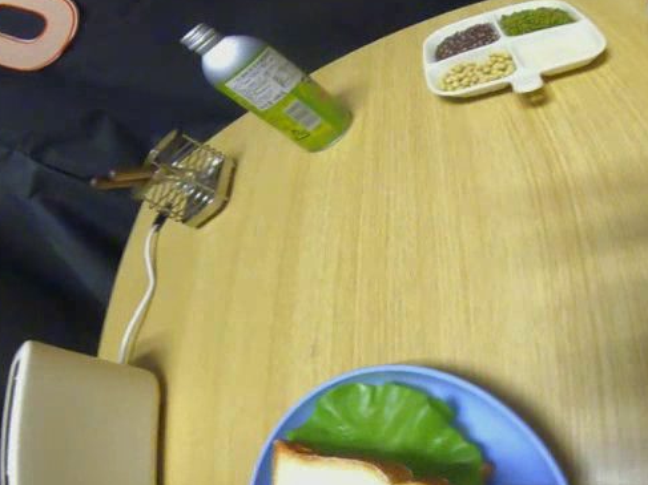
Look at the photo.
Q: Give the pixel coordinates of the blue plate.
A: (524, 472)
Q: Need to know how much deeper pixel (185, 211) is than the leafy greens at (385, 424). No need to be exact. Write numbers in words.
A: Thirteen inches.
